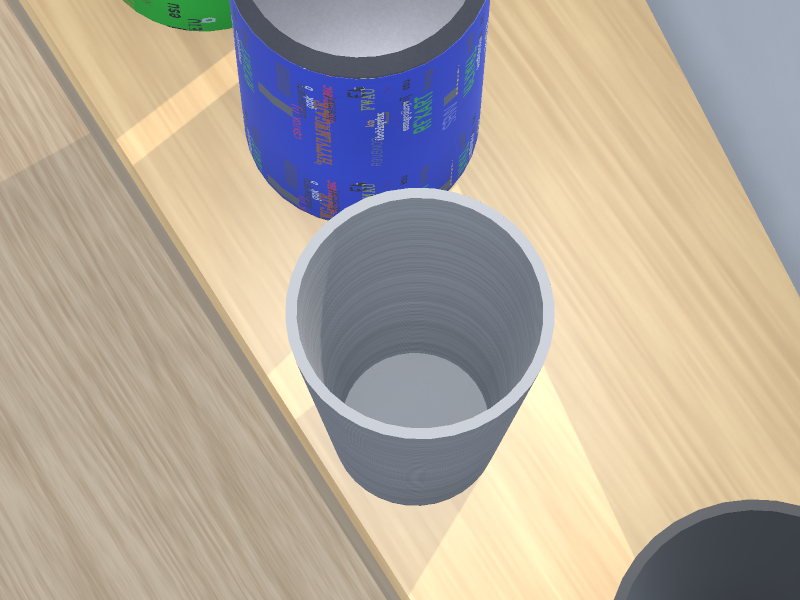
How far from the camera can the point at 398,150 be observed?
716 millimetres

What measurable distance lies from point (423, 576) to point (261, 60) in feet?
0.526

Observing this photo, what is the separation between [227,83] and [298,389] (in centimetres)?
10.6

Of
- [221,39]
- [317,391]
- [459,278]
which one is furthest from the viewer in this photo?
[221,39]

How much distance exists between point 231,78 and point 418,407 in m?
0.127

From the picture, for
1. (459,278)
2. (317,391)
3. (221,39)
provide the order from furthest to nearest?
(221,39), (459,278), (317,391)

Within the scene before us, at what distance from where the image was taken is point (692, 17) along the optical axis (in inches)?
29.83

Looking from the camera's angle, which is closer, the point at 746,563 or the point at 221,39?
the point at 746,563

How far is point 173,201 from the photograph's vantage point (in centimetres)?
77.0

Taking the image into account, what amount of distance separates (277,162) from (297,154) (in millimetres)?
18

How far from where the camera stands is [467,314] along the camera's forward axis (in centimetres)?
71.6

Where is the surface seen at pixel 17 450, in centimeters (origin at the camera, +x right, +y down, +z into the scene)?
(-26.9, 10.6, 173.4)

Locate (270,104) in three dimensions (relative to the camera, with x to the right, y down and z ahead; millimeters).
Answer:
(-37, -56, 708)

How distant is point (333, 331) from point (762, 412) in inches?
5.42

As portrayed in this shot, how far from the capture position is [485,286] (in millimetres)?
696

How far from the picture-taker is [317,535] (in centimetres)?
171.4

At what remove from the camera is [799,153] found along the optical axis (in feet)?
2.331

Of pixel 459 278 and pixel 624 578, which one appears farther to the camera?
pixel 459 278

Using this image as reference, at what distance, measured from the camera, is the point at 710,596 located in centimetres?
70.1

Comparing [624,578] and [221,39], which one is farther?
[221,39]

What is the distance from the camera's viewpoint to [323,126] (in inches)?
27.59

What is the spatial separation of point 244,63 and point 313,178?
1.90 inches

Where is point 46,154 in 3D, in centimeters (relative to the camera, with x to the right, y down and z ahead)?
(-26.0, -10.7, 181.8)
